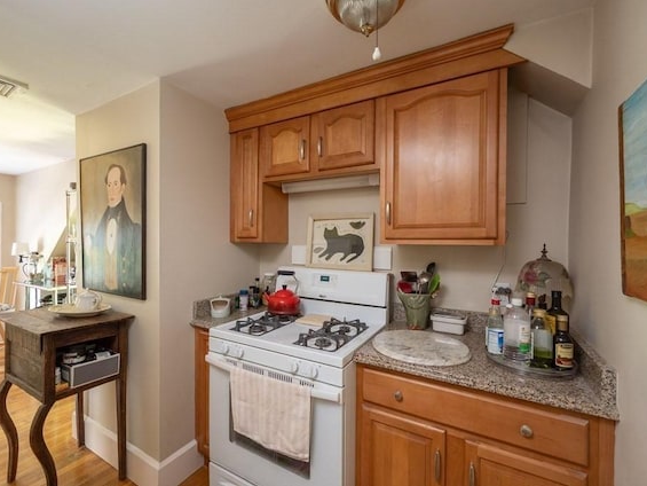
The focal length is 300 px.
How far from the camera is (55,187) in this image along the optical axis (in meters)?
3.66

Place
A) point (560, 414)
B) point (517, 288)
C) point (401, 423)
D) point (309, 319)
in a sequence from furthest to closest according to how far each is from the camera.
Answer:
point (309, 319) > point (517, 288) > point (401, 423) > point (560, 414)

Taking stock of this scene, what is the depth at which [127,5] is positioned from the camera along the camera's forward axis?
3.70 feet

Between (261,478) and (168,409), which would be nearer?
(261,478)

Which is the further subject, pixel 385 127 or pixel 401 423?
pixel 385 127

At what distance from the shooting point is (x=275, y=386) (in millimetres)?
1348

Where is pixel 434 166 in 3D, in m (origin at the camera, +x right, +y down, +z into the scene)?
(0.53, -0.36, 1.45)

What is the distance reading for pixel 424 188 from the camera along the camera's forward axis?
4.83 ft

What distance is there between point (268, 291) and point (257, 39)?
1544 millimetres

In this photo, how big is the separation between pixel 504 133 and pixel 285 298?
141 centimetres

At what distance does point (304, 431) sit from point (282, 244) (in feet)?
4.33

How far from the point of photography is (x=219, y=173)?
2.03m

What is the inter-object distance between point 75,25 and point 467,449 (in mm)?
2320

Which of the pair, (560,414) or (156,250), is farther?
(156,250)

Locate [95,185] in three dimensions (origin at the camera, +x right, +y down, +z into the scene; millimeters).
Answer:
(-1525, -387, 1947)

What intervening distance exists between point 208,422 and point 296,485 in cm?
72

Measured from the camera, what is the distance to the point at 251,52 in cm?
143

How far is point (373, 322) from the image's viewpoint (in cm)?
175

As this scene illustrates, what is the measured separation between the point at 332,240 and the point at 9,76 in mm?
2050

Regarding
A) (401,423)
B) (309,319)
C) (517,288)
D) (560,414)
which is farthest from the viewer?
(309,319)

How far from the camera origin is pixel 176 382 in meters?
1.74

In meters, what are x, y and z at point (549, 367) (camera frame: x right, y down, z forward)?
(0.83, 0.46, 1.13)

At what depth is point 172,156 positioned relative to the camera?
1717 mm
